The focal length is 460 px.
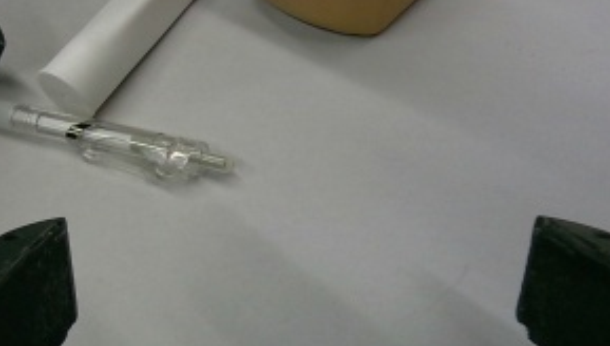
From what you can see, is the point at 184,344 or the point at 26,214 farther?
the point at 26,214

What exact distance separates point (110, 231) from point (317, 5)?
0.110 metres

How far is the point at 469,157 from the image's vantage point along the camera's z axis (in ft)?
0.487

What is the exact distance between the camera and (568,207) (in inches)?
5.34

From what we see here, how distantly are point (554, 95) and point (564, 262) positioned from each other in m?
0.094

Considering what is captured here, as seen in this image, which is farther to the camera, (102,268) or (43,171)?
(43,171)

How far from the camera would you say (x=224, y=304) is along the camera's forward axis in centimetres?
12.8

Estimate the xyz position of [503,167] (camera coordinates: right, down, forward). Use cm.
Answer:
(5.9, -0.1, 14.5)

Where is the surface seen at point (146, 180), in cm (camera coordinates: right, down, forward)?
(-5.6, 0.3, 15.7)

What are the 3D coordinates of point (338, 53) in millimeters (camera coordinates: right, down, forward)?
(12, -46, 182)

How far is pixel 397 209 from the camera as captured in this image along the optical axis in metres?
0.140

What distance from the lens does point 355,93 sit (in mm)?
169

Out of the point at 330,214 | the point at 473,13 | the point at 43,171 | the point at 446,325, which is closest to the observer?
the point at 446,325

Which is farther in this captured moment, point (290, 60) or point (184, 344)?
point (290, 60)

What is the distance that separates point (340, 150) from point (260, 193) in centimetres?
3.0

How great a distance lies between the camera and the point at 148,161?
0.527ft

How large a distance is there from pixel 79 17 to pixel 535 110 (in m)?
0.202

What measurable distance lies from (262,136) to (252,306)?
0.203ft

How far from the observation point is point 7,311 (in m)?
0.061

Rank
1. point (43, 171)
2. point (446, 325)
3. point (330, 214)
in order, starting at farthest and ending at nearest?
point (43, 171) → point (330, 214) → point (446, 325)

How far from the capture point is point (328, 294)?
12.7cm

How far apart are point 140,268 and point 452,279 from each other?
0.091 meters

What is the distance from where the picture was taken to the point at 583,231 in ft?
0.273
